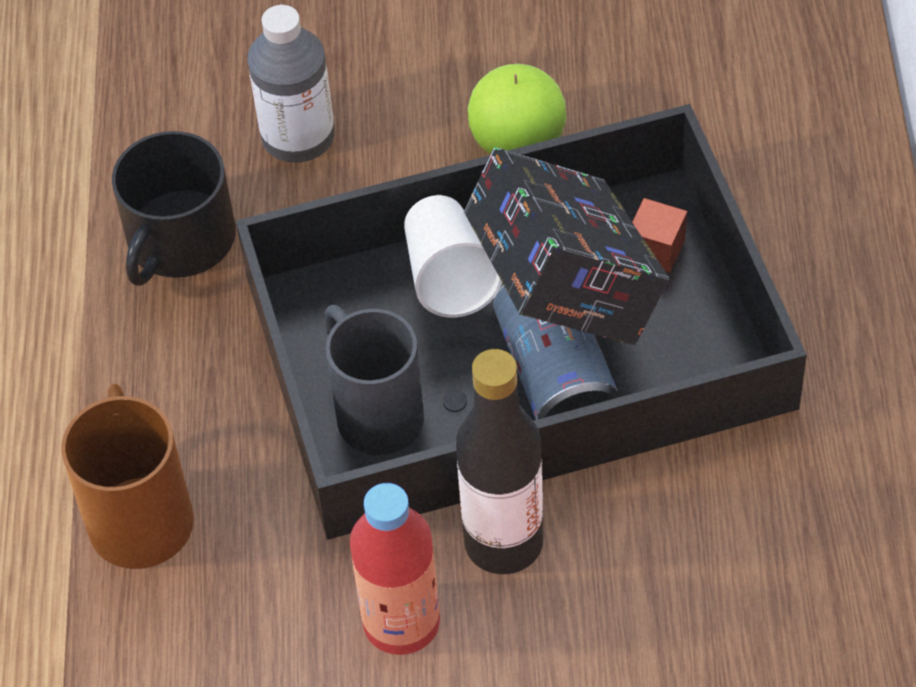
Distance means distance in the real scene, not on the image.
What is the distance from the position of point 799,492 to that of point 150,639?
49.9cm

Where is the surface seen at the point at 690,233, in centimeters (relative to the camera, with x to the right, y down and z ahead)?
(19.0, -9.0, 196.5)

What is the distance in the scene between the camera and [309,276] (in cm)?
195.6

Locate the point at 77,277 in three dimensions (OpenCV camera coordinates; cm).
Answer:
(-48.4, -8.4, 306.0)

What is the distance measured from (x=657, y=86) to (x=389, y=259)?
290mm

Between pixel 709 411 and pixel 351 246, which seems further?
pixel 351 246

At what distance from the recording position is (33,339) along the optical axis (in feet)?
9.868

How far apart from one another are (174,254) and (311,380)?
6.19 inches

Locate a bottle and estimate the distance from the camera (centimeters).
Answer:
(394, 572), 166.2 centimeters

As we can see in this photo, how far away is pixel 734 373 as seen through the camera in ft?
5.898

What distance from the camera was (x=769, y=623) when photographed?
176.1cm

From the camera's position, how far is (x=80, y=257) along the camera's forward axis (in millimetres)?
3078

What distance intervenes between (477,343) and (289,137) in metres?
0.248

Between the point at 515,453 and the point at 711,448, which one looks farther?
the point at 711,448

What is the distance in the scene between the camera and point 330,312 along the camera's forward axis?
72.21 inches

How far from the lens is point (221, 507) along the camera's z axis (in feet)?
6.030

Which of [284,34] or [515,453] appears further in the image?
[284,34]

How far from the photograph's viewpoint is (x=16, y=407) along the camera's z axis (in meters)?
2.950
